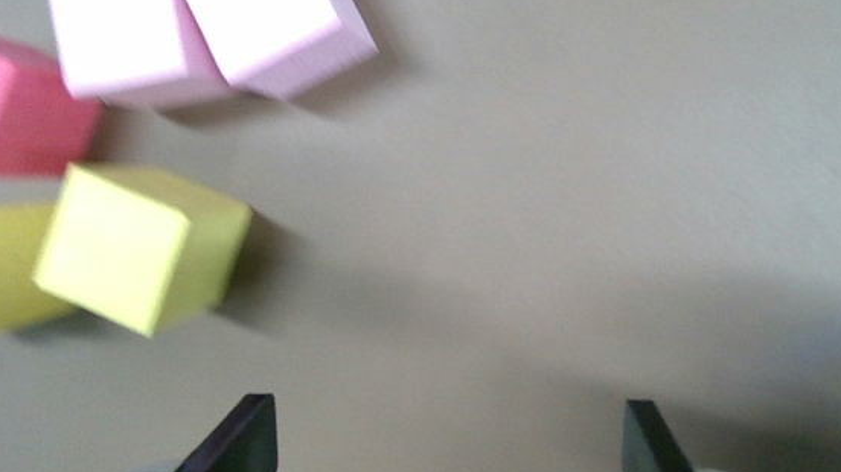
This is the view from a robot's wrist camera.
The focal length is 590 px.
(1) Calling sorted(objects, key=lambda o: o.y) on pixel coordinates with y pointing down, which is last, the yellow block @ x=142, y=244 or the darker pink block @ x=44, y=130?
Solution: the yellow block
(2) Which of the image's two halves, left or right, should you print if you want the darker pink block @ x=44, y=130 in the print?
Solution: left
